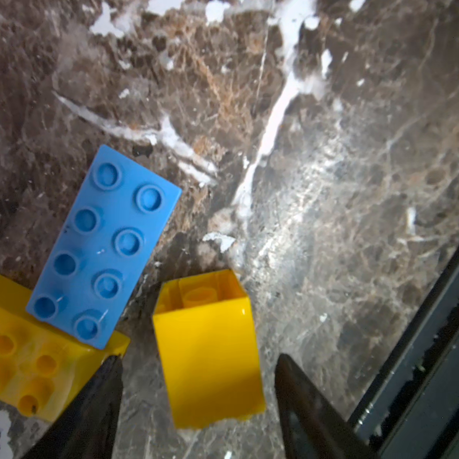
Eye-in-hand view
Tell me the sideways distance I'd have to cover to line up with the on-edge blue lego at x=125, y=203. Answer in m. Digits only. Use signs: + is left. +0.024
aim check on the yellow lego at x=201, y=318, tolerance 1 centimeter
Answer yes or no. No.
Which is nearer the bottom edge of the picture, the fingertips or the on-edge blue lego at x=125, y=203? The fingertips.
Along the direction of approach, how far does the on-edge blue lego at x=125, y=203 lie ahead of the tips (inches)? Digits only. 0.9
